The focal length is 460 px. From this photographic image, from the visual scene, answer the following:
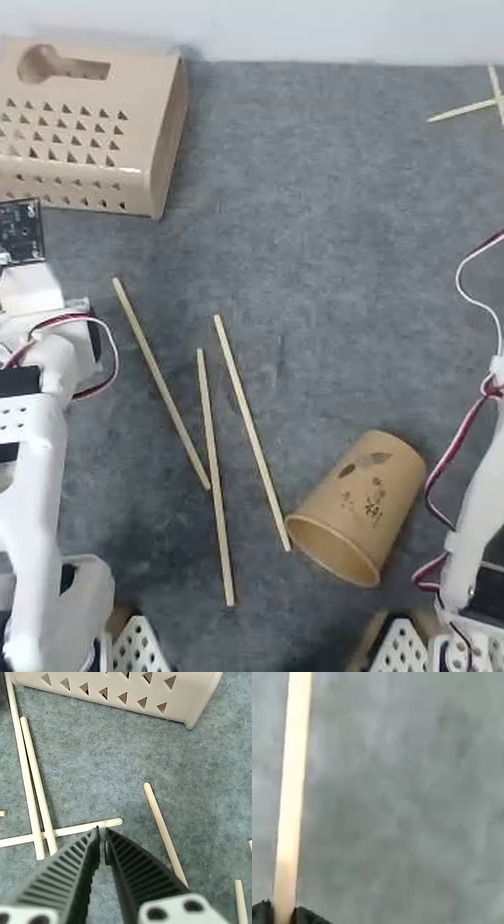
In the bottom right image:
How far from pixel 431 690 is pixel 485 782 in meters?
0.038

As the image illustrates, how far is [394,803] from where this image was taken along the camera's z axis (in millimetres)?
164

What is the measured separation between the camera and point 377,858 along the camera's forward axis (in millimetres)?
162

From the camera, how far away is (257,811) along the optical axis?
0.490 feet

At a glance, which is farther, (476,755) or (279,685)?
(476,755)

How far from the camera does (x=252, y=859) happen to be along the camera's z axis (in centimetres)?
14.8

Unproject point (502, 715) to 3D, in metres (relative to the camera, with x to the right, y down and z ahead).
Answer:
(0.044, -0.029, 0.177)

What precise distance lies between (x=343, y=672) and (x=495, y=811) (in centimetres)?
7.4

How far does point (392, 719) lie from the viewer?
0.165 m

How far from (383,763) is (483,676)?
0.157 feet

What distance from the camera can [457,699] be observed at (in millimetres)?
172

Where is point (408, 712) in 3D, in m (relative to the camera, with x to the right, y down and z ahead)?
(0.010, -0.030, 0.167)

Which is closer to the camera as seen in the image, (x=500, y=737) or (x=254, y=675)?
(x=254, y=675)

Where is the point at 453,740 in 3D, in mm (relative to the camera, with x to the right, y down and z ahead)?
(26, -20, 172)

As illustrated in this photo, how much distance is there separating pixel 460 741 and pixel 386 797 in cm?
3.4

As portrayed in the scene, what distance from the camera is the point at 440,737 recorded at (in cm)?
17.0

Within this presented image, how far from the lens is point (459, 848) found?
17.2 centimetres

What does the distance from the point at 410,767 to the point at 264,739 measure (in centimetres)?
5.2

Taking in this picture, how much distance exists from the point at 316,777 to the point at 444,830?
51 mm

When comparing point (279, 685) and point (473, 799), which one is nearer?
point (279, 685)

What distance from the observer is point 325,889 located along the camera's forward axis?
0.156m
